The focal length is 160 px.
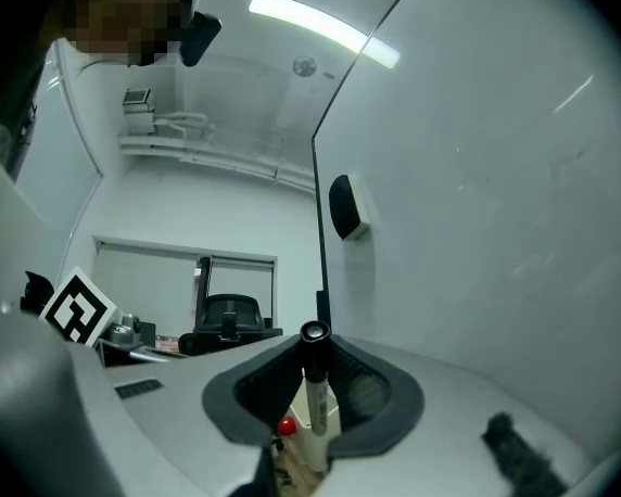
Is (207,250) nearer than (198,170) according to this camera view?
Yes

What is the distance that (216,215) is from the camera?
177.9 cm

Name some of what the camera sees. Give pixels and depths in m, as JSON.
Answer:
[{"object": "whiteboard marker", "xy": [314, 389], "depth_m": 0.098}]

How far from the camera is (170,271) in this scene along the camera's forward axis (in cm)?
148.3

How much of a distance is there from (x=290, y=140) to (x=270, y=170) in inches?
27.69

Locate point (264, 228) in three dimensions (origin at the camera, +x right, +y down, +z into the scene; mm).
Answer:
(-570, -250, 1986)

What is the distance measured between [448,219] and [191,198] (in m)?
2.305

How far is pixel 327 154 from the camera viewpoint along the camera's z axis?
42.0 cm

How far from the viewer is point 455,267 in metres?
0.117

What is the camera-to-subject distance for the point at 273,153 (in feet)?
7.817

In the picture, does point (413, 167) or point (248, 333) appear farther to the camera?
point (248, 333)

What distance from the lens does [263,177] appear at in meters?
2.048

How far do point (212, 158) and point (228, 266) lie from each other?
1318 mm

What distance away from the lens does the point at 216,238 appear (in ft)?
5.561

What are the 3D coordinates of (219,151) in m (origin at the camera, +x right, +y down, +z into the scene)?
(-1.076, -1.161, 1.666)

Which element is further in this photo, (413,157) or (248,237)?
(248,237)

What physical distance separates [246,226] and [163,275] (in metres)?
1.107

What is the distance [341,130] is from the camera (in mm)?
354
